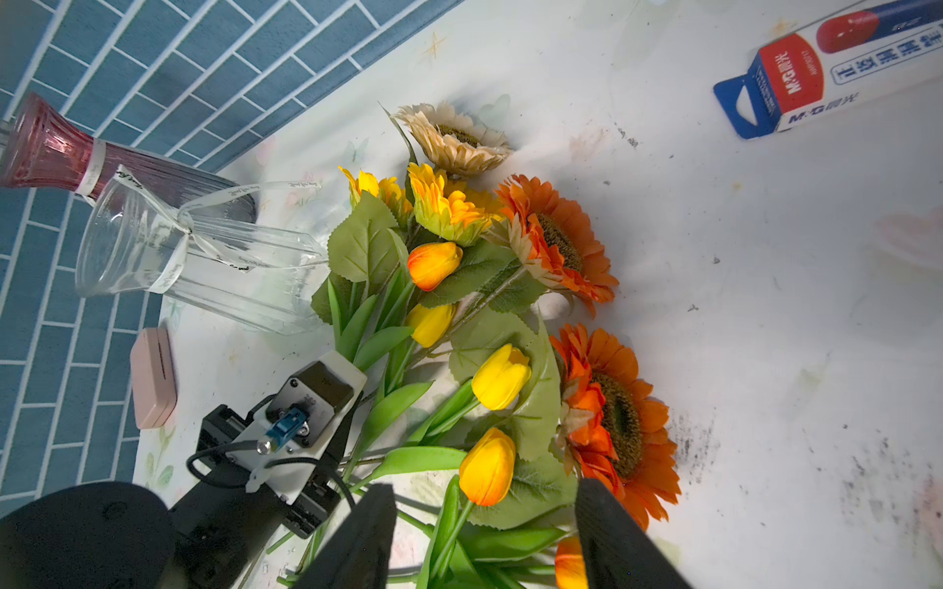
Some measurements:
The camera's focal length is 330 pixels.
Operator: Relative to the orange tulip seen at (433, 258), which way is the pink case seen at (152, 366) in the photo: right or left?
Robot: Left.
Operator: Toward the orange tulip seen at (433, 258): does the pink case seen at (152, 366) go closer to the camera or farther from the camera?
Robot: Closer.
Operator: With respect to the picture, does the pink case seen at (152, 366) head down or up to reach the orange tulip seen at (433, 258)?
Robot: Up.
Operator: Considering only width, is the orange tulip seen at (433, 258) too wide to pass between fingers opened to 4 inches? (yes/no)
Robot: No.
